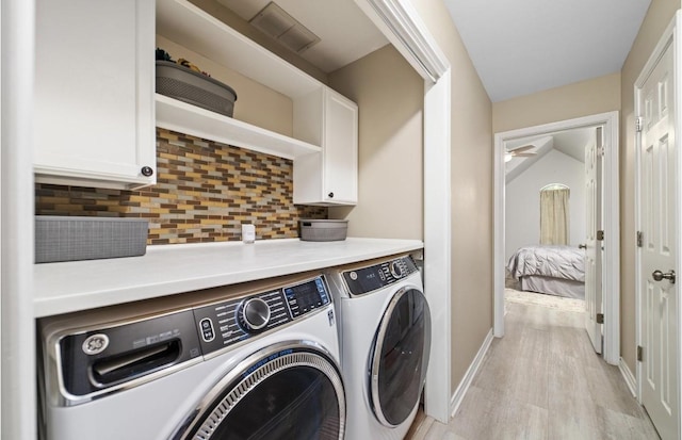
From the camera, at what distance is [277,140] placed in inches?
58.6

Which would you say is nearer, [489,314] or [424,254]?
[424,254]

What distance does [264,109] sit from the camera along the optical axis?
5.57 ft

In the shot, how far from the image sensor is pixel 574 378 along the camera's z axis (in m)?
2.00

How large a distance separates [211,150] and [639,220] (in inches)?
104

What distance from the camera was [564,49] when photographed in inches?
78.7

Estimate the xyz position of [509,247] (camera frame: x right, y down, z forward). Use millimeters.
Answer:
(4362, 716, 7051)

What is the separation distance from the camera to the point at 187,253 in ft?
3.62

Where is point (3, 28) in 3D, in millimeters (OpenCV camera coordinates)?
(-377, -214, 305)

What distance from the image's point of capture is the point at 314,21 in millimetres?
1617

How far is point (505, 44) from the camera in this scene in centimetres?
195

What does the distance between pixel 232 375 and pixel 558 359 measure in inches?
109

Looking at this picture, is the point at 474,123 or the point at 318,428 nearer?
the point at 318,428

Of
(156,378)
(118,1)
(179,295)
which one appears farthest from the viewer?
(118,1)

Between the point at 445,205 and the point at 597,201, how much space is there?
191cm

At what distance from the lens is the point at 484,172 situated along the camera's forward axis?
2520mm

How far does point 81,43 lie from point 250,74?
858mm

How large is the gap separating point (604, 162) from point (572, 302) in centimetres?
247

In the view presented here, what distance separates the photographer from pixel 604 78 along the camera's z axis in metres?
2.31

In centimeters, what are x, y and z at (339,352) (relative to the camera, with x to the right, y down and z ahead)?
(-1, 47, 96)

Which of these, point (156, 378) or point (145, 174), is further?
point (145, 174)

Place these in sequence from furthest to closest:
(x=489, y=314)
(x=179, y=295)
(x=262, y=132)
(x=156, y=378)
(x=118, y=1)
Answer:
(x=489, y=314), (x=262, y=132), (x=118, y=1), (x=179, y=295), (x=156, y=378)

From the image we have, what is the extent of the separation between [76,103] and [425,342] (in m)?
1.69
